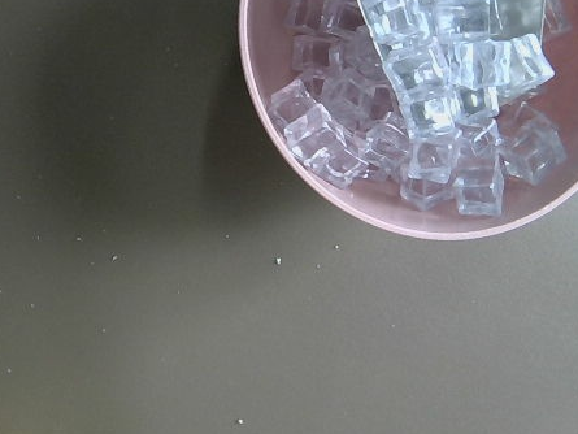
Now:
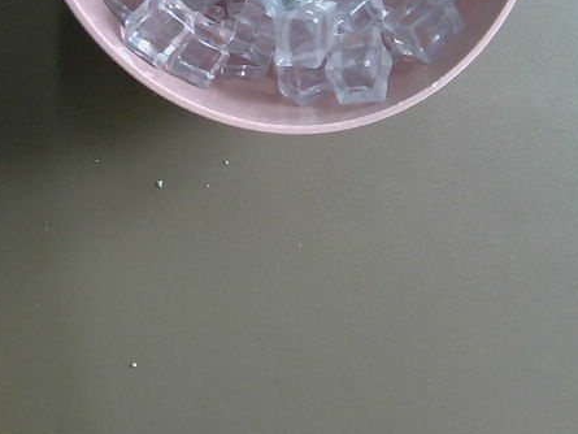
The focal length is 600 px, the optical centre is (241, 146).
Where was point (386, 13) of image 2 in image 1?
[500, 141]
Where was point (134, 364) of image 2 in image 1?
[240, 421]
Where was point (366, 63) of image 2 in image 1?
[491, 185]
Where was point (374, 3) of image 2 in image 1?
[492, 132]
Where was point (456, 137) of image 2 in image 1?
[535, 241]
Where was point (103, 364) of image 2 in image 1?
[213, 419]
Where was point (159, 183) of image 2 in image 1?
[277, 260]
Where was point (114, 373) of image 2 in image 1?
[222, 428]
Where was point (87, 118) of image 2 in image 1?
[223, 199]
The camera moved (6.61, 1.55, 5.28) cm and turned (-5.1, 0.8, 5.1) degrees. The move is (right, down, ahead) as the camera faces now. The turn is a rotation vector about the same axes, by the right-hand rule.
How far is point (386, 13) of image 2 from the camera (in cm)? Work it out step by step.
In image 1: (500, 141)
Lens distortion: small
With the camera's turn undone = (500, 141) rotated by (5.1, -0.8, -5.1) degrees = (488, 65)
Disparity in x = 488 - 386 = 102 px
Pixels from centre = 488 - 241 = 247 px
Depth = (focal length × move right - pixels from centre × move ahead) / disparity = (600 × 6.61 - 247 × 5.28) / 102 = (3966 - 1304.16) / 102 = 2661.84 / 102 = 26.1 cm
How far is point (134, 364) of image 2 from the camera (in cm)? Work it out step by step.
In image 1: (240, 421)
Lens distortion: small
With the camera's turn undone = (240, 421) rotated by (5.1, -0.8, -5.1) degrees = (253, 358)
Disparity in x = 253 - 134 = 119 px
Pixels from centre = 253 - 241 = 12 px
Depth = (focal length × move right - pixels from centre × move ahead) / disparity = (600 × 6.61 - 12 × 5.28) / 119 = (3966 - 63.36) / 119 = 3902.64 / 119 = 32.8 cm
